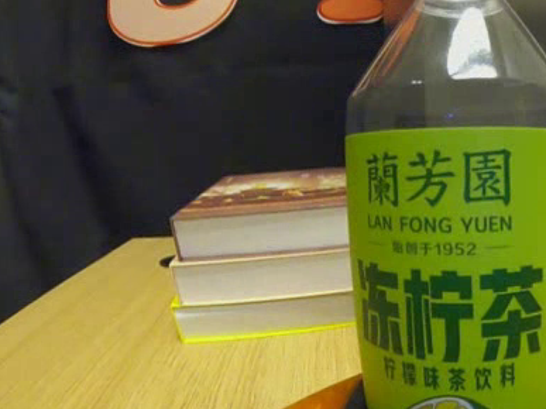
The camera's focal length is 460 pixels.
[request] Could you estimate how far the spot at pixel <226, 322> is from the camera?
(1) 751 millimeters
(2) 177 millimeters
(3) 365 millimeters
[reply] 3
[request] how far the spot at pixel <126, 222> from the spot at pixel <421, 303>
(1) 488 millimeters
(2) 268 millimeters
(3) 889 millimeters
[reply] 3
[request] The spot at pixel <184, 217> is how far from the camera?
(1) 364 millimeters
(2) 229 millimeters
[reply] 1
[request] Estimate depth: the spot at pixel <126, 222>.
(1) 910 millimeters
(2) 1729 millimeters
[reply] 1
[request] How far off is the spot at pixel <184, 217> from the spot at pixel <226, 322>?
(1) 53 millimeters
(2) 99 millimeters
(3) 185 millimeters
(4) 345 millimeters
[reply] 2
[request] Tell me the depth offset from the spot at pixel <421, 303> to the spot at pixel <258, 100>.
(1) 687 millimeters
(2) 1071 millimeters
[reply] 1
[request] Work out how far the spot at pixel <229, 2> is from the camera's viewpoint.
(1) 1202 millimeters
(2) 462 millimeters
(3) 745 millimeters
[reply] 3
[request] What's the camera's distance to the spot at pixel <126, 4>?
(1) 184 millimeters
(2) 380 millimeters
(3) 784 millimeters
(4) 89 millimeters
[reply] 3
